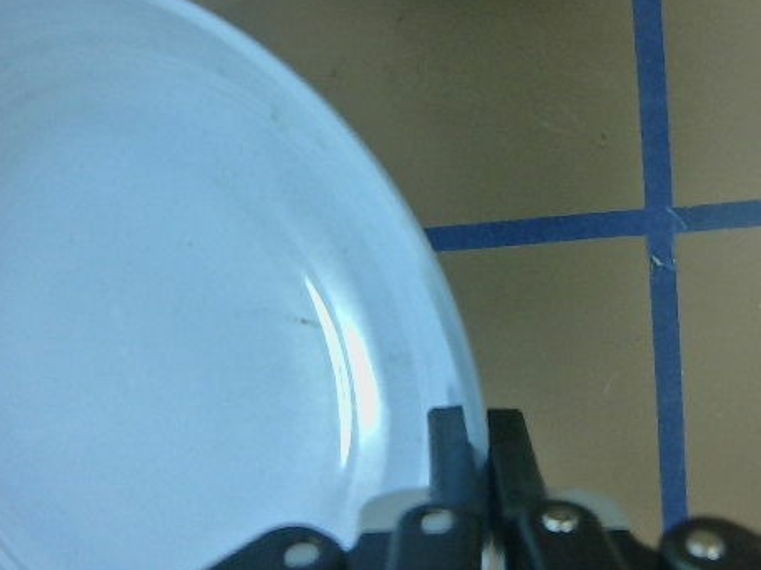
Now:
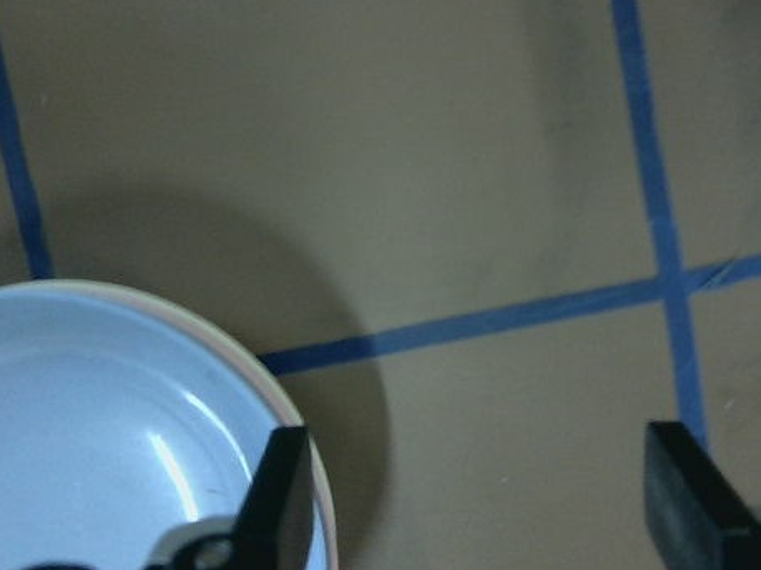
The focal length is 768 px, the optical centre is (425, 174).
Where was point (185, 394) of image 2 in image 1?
out of view
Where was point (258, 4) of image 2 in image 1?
out of view
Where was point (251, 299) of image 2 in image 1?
out of view
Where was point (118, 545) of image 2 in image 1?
out of view
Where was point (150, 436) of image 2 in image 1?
out of view
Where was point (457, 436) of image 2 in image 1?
out of view
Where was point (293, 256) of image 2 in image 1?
out of view
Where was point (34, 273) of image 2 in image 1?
out of view
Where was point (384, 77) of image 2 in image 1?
out of view
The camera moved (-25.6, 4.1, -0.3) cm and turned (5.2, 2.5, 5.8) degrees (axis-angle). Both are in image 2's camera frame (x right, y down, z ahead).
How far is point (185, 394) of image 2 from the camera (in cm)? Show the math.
In image 1: out of view, so can't triangulate
Depth ≈ 30.2 cm
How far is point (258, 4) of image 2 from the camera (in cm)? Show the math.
In image 1: out of view, so can't triangulate
Depth ≈ 29.4 cm
